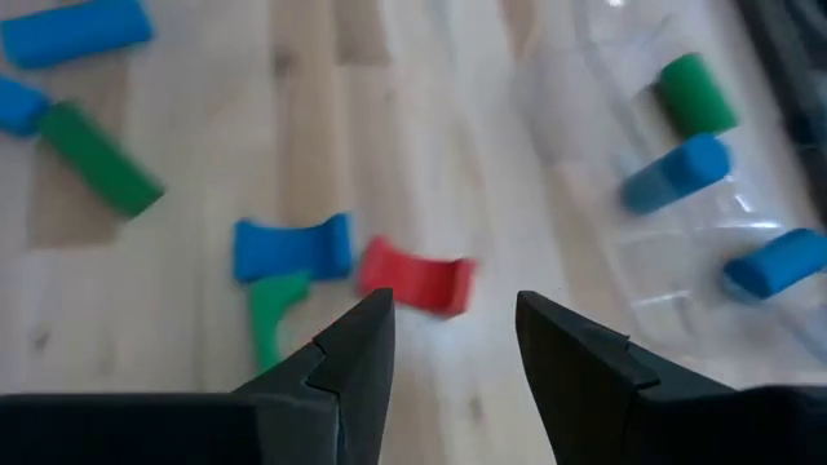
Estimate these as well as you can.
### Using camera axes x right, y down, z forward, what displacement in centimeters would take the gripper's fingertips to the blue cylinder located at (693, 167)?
(14.3, -5.7, 12.8)

